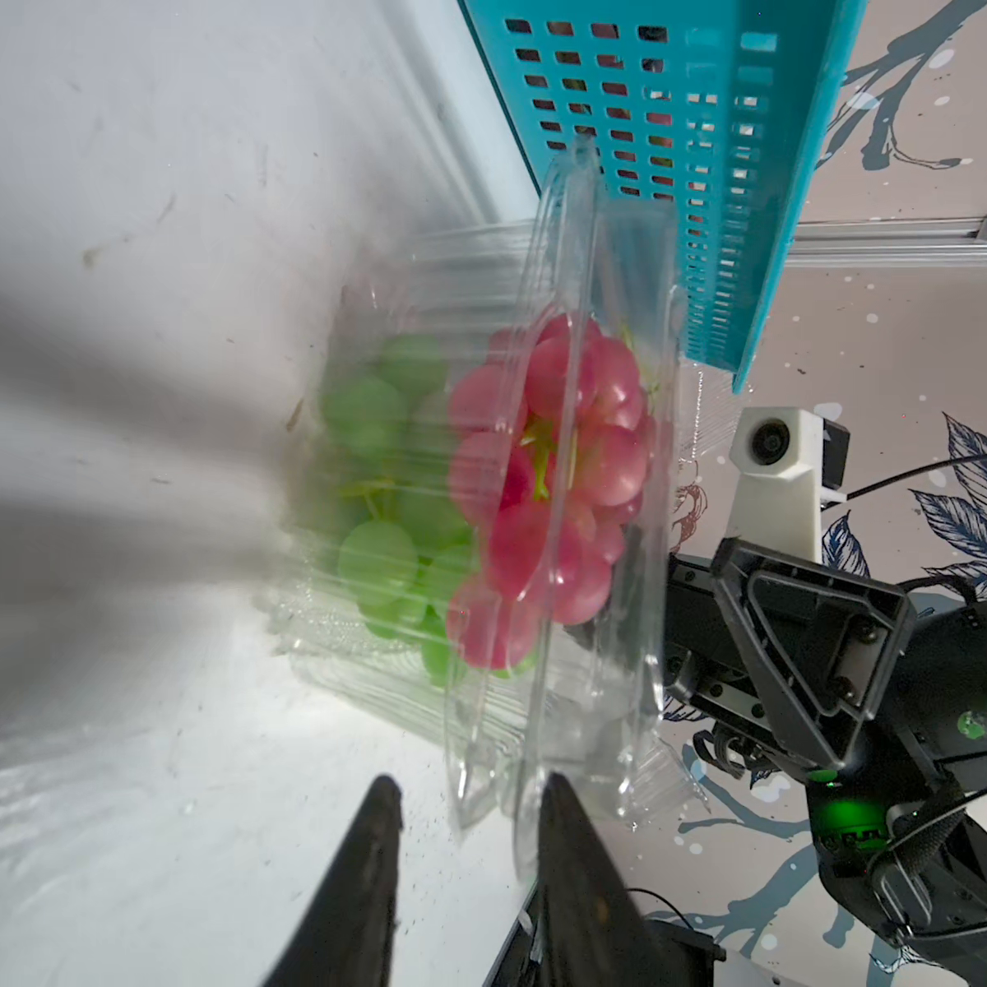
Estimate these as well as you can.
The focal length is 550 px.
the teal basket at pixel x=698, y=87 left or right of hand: right
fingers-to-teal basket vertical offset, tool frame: up: 11.1 cm
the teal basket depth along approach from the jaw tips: 13.0 cm
